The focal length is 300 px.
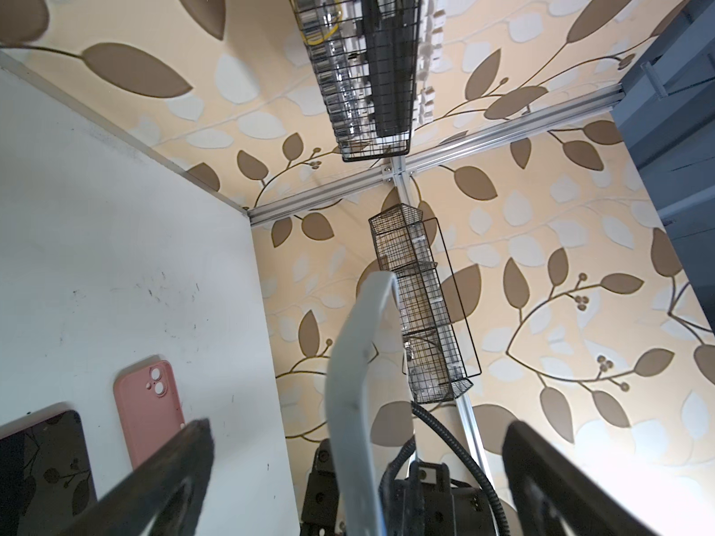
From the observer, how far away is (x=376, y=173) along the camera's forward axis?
0.776m

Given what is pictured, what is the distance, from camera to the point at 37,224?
31.1 centimetres

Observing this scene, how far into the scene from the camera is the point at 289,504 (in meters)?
0.621

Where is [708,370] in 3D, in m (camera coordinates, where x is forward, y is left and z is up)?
(0.606, -0.713, -0.196)

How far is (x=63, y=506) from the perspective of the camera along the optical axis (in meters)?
0.269

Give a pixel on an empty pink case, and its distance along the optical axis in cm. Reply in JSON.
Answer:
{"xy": [149, 412], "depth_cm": 37.2}

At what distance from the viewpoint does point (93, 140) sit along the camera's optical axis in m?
0.397

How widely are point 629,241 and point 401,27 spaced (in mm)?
731

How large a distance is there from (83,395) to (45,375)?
0.041m

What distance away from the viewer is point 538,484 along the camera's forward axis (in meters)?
0.077

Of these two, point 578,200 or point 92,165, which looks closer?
point 92,165

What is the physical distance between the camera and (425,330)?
665mm

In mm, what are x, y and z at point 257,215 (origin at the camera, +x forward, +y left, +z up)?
(822, 274, 133)

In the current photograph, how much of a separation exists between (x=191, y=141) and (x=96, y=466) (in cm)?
46.0

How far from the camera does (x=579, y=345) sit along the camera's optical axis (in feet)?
2.147

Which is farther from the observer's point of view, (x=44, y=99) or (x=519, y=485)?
(x=44, y=99)

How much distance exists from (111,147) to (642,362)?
3.374 ft

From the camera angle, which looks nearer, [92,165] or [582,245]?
[92,165]
